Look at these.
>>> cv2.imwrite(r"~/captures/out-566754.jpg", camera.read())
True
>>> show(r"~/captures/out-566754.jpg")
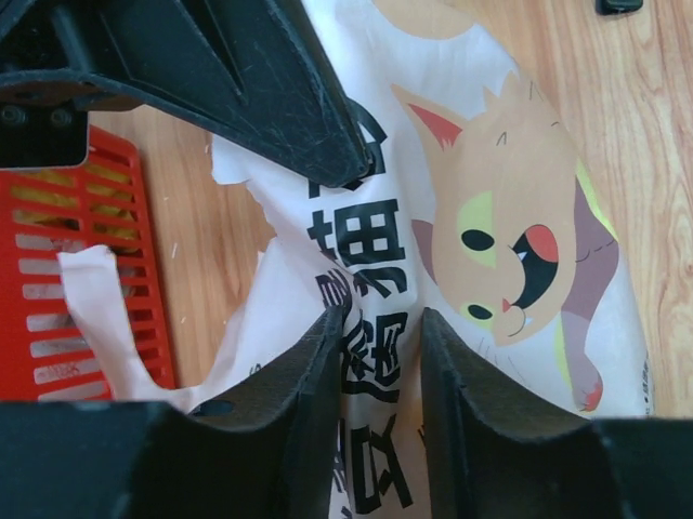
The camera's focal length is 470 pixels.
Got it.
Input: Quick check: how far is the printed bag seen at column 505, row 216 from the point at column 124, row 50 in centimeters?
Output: 12.7 cm
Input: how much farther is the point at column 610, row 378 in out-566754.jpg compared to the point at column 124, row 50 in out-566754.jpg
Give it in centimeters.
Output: 2.1 cm
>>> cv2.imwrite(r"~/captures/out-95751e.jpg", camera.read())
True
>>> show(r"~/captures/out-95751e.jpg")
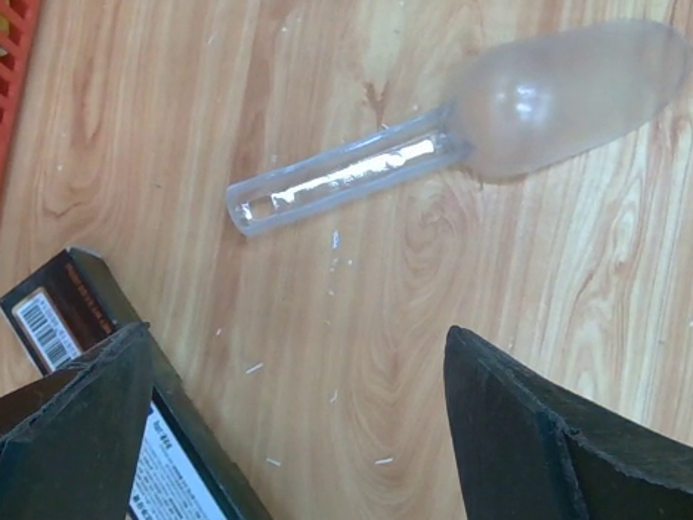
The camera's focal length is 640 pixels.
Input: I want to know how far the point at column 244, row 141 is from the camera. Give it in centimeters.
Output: 33.7 cm
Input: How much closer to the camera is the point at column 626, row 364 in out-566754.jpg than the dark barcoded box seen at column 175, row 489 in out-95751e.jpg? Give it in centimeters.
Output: 12.6 cm
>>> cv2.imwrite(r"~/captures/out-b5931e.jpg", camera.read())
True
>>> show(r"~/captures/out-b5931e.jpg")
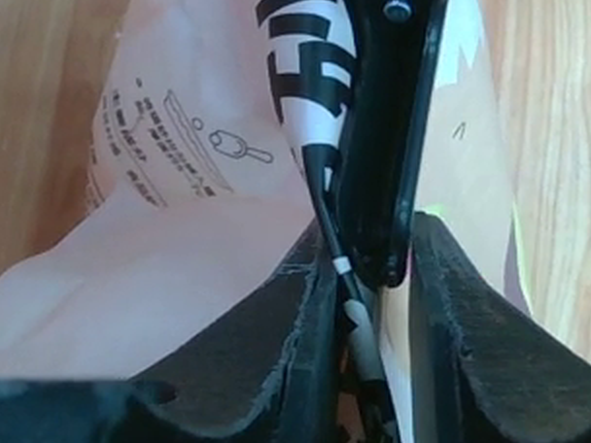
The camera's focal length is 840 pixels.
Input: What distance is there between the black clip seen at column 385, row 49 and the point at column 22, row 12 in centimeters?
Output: 19.0 cm
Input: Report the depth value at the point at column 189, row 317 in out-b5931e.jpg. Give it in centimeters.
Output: 17.0 cm
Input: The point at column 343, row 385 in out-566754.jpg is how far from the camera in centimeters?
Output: 8.9 cm
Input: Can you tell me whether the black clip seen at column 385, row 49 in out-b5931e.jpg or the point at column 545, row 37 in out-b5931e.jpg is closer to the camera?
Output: the black clip seen at column 385, row 49 in out-b5931e.jpg
